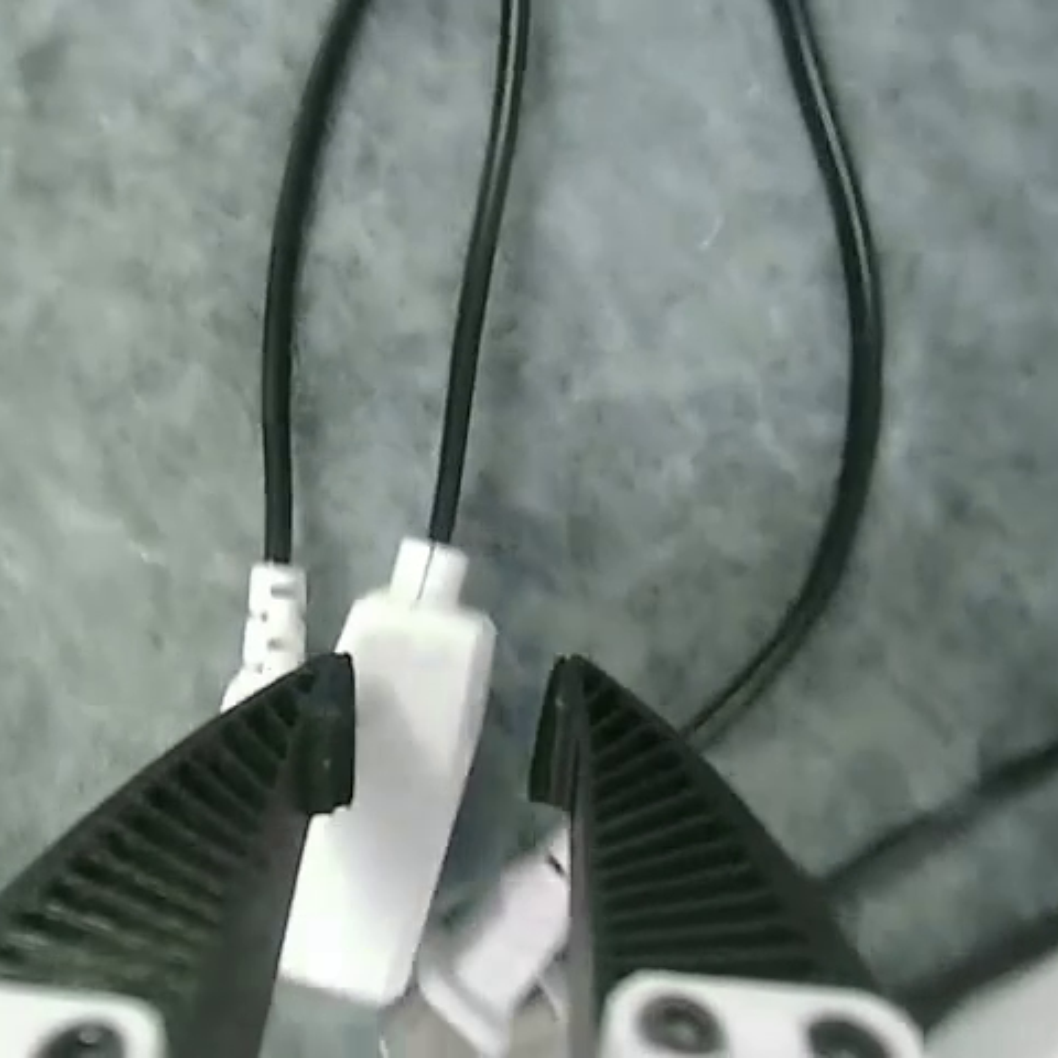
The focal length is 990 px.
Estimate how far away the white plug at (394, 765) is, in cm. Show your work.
Actual size ≈ 5.8 cm
Endpoints: (353, 999), (434, 546)
Size in the image = √((434 − 353)² + (999 − 546)²) = 460 px
Depth = focal length × actual size ÷ size in the image = 990 × 5.8 ÷ 460 = 12.5 cm
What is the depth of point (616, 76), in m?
0.14
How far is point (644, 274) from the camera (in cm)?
14.2
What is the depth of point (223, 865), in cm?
9.2
